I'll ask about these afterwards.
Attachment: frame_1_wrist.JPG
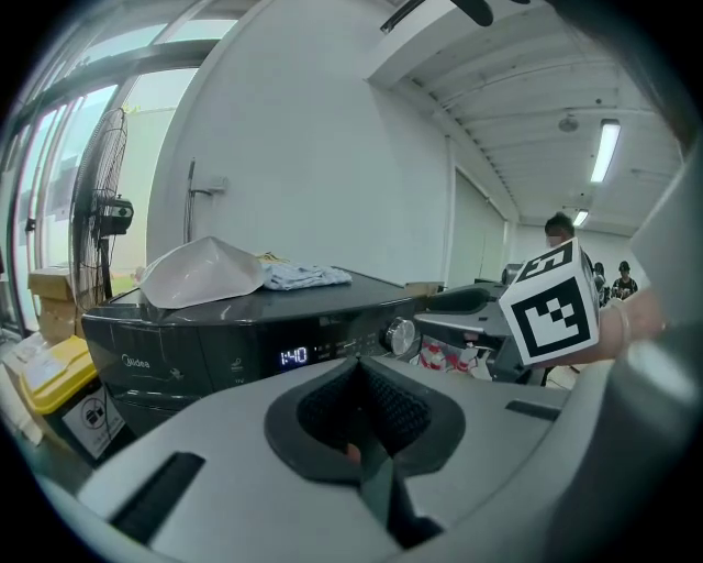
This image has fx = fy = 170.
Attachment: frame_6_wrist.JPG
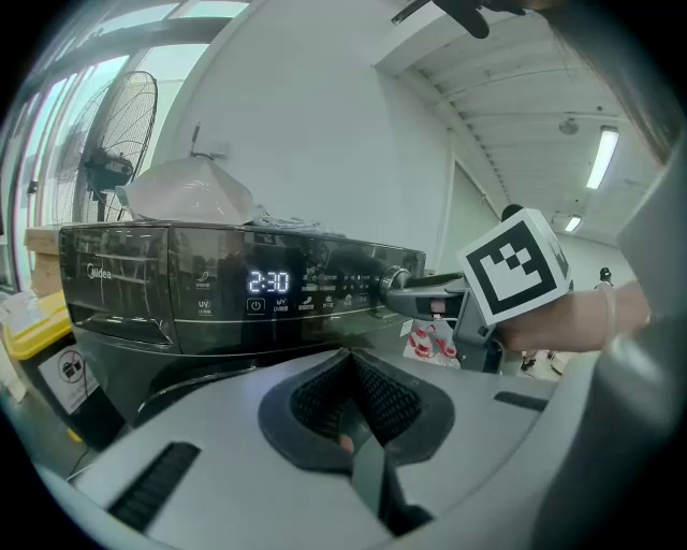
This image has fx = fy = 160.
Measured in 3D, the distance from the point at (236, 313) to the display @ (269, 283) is 45 mm.
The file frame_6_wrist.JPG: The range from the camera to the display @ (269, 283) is 151 mm.
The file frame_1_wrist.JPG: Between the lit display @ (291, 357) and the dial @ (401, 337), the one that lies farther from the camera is the dial.
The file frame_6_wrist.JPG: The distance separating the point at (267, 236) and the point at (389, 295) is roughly 171 mm.
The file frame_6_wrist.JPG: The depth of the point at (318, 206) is 894 mm.
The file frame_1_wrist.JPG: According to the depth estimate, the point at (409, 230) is 1330 mm from the camera.
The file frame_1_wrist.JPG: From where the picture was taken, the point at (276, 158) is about 709 mm away.
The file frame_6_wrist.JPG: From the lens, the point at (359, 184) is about 986 mm away.
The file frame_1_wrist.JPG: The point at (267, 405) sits 55 mm from the camera.
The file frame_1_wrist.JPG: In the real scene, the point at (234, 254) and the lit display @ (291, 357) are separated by 175 mm, point to point.
